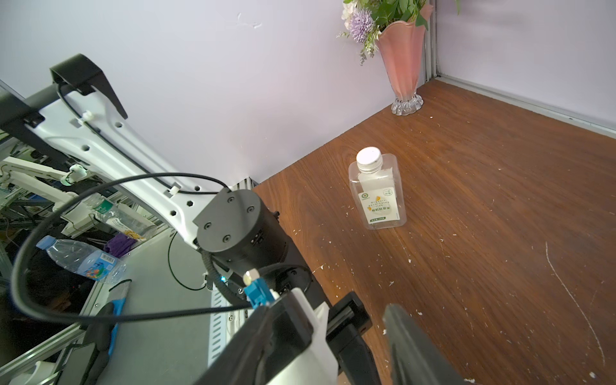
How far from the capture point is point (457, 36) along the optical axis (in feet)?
1.940

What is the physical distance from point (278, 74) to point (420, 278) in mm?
561

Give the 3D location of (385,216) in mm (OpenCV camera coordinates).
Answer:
(122, 38, 394)

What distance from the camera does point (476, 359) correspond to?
0.895 ft

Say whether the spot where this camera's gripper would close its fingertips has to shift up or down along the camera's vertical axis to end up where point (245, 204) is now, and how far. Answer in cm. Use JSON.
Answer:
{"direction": "up", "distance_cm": 4.1}

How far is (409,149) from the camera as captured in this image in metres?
0.550

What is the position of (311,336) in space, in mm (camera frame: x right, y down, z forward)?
(-4, 70, 113)

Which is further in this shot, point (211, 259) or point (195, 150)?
point (195, 150)

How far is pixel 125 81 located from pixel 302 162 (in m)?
0.467

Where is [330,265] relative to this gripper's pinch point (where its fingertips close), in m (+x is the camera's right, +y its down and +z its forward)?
(0.024, 0.082, 0.333)

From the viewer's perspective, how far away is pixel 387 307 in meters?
0.094

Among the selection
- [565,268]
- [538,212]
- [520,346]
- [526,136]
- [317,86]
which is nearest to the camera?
[520,346]

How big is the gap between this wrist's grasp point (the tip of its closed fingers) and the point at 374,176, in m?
0.269

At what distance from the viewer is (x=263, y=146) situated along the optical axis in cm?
68.3

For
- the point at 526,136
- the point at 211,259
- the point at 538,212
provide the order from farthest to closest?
the point at 526,136 > the point at 538,212 > the point at 211,259

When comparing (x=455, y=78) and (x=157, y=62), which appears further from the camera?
(x=455, y=78)

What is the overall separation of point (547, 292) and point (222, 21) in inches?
29.42

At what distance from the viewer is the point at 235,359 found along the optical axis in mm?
63

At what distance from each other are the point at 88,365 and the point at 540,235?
0.881m

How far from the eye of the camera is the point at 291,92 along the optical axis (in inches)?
24.31

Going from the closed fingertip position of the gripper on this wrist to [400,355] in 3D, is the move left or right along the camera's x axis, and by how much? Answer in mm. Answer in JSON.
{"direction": "right", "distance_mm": 29}

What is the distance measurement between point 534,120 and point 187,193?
67.5 cm

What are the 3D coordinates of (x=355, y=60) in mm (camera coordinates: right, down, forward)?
(107, -358, 618)

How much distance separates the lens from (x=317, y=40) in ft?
1.852

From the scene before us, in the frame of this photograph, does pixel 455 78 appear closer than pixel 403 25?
No

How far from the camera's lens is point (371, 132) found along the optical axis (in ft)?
2.154

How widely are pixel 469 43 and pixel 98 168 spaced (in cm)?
80.4
